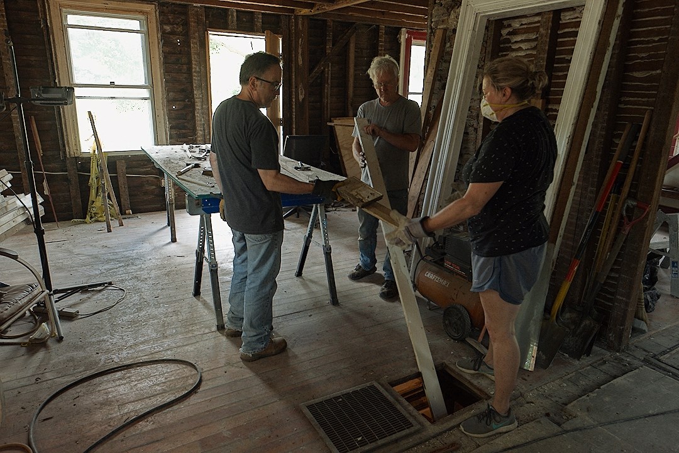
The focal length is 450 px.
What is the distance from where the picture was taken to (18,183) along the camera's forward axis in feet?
16.7

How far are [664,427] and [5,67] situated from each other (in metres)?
6.29

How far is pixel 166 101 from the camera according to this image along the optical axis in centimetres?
567

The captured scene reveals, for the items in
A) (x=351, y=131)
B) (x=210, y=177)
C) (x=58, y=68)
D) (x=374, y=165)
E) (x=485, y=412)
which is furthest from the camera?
(x=351, y=131)

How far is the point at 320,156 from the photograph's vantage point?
603cm

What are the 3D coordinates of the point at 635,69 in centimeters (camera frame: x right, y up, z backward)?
(161, 85, -245)

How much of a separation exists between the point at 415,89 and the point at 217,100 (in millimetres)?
3426

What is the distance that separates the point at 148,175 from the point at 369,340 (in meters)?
4.15

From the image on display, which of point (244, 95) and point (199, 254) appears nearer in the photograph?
point (244, 95)

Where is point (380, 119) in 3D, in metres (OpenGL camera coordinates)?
(0.30, 0.78, -3.28)

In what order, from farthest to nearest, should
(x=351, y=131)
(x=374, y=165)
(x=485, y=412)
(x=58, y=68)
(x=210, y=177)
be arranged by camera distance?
1. (x=351, y=131)
2. (x=58, y=68)
3. (x=210, y=177)
4. (x=374, y=165)
5. (x=485, y=412)

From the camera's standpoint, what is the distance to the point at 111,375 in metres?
2.39

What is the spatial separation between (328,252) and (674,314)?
8.30 ft

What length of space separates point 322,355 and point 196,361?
0.71 meters

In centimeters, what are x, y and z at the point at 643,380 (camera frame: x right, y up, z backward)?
(163, -83, -241)

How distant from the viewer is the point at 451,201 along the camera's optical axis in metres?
2.40

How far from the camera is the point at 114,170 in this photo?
5570 mm

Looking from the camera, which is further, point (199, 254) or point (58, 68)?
point (58, 68)

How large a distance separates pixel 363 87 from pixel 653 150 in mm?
5091

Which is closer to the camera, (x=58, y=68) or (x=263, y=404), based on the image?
(x=263, y=404)

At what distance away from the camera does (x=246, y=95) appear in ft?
7.22

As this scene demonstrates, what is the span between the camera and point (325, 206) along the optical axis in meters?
6.19

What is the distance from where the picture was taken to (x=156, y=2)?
210 inches
